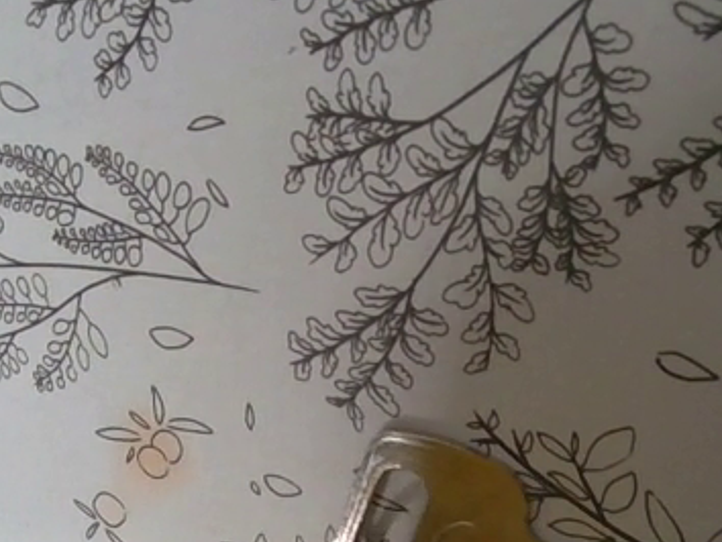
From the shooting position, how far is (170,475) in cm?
10.6

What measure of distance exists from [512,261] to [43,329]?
0.067 m

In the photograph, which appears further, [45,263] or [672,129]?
[45,263]

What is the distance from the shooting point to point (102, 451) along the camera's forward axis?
0.361ft

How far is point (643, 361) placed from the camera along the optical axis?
0.077 meters

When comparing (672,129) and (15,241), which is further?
(15,241)

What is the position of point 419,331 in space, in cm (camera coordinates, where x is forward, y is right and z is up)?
(8.7, 0.6, -0.7)

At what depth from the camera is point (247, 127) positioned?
9.1cm

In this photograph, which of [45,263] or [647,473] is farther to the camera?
[45,263]

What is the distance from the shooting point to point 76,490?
0.374ft

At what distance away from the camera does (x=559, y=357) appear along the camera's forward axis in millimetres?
81

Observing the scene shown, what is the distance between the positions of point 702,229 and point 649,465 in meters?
0.024

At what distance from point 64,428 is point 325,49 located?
0.216 feet

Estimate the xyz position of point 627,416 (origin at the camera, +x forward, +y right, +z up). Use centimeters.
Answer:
(7.9, 2.7, -1.5)

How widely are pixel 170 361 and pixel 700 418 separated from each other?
63 millimetres

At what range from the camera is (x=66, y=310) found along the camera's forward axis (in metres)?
0.108

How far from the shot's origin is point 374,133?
3.34 inches

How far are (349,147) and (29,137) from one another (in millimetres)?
46

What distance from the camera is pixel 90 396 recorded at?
4.29 inches

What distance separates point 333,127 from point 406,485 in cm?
4.1

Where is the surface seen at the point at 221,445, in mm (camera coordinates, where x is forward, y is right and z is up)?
(101, -18, -23)
